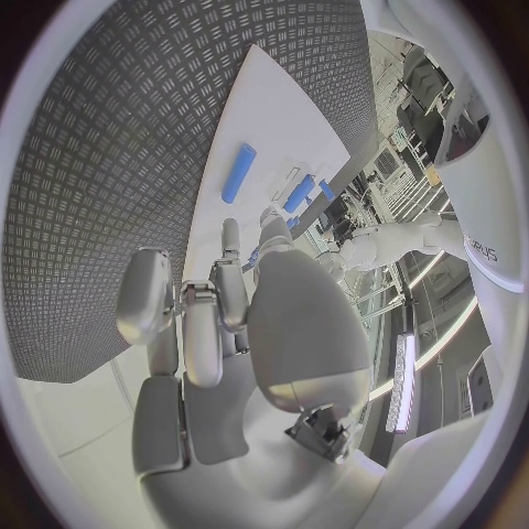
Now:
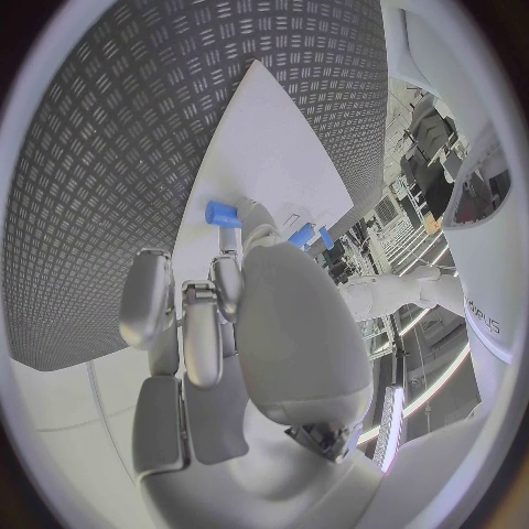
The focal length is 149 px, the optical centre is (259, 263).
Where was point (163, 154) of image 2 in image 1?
[185, 126]
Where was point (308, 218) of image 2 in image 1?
[307, 171]
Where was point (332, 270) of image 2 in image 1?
[336, 229]
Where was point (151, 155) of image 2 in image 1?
[175, 128]
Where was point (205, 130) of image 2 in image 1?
[217, 102]
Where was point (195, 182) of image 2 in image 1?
[211, 146]
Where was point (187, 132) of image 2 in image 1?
[204, 106]
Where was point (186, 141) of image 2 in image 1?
[203, 113]
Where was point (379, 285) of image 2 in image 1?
[382, 234]
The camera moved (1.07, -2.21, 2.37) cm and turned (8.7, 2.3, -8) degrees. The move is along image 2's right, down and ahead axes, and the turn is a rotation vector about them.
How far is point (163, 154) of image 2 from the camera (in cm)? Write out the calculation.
Same point in image 1: (185, 126)
Lens distortion: too large to triangulate
Estimated depth ≈ 7.0 cm
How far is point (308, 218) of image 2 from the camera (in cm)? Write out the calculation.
Same point in image 1: (307, 171)
Lens distortion: too large to triangulate
Estimated depth ≈ 23.3 cm
